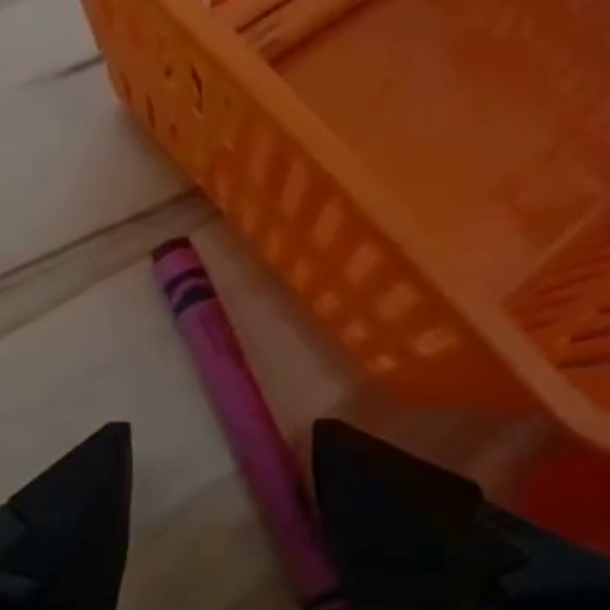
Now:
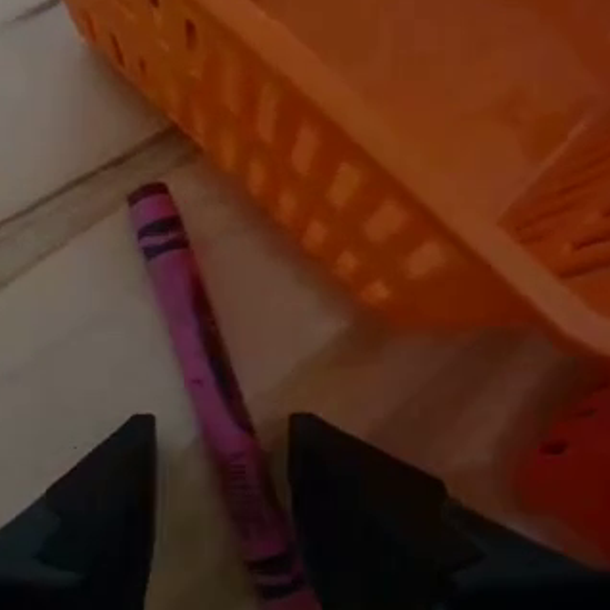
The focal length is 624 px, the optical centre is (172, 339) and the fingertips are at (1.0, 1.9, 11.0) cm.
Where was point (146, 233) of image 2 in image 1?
[174, 285]
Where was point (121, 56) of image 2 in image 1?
[154, 120]
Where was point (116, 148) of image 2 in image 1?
[140, 203]
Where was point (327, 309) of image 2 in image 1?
[335, 374]
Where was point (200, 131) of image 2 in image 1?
[223, 196]
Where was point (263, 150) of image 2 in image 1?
[283, 222]
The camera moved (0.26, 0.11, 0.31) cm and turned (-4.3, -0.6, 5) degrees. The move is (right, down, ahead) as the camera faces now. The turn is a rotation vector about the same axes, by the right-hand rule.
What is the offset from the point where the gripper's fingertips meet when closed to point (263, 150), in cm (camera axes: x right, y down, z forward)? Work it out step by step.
In image 1: (283, 222)
Lens distortion: small, but the shift is too small to rely on once the turn is undone
Estimated depth ≈ 9.4 cm
Right of the camera = (x - centre x) * depth / focal length = (263 - 172) * 9.4 / 624 = 1.4 cm
Down from the camera = (y - centre y) * depth / focal length = (150 - 339) * 9.4 / 624 = -2.8 cm
Offset = (right, down, depth) - fingertips = (1.4, -2.8, 9.4) - (1.0, 1.9, 11.0) = (0.4, -4.7, -1.6) cm
Is that point where the fingertips would close? no
